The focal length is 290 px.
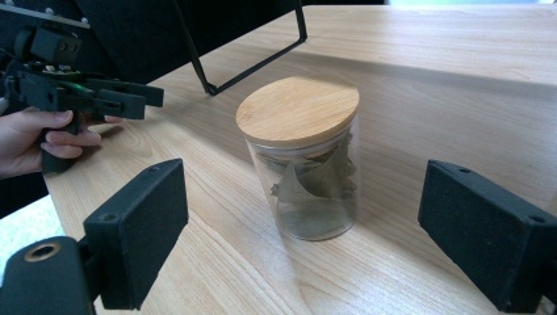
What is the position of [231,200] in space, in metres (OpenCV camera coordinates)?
(-0.037, 0.035, 0.230)

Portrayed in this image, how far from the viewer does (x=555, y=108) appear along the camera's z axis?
229mm

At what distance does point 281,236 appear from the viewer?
193 millimetres

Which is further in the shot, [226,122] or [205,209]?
[226,122]

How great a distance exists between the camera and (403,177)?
209mm

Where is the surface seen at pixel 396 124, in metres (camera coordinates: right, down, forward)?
(0.107, -0.030, 0.258)

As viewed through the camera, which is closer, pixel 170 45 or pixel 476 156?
pixel 476 156

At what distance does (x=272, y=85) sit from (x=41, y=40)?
9.67 inches

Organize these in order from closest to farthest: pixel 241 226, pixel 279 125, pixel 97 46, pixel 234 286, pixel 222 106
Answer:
pixel 279 125 → pixel 234 286 → pixel 241 226 → pixel 222 106 → pixel 97 46

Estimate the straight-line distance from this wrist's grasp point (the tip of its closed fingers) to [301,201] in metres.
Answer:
0.052

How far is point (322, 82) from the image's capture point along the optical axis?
0.544ft

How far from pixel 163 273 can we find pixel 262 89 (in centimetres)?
13.8

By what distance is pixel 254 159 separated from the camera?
0.160 meters

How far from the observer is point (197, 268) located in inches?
7.42

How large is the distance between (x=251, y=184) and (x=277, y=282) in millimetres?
90

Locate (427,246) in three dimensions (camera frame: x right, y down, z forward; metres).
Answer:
(0.088, 0.052, 0.167)

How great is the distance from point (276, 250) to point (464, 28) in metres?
0.391

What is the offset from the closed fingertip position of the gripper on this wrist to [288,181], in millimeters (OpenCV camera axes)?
(-3, 7, 40)

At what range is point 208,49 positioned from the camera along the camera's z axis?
4.347ft

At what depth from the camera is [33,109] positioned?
284 millimetres

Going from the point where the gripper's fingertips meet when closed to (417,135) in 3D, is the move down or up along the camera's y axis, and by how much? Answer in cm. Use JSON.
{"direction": "up", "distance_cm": 2.4}

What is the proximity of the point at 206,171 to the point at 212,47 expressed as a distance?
121.8cm

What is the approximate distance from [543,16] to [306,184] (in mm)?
418

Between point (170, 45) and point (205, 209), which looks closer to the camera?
point (205, 209)

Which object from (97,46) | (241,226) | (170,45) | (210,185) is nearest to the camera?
(241,226)

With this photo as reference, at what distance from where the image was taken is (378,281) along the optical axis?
0.157 m

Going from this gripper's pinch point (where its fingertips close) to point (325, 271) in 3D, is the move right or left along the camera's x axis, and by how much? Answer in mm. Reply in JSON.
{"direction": "right", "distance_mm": 19}
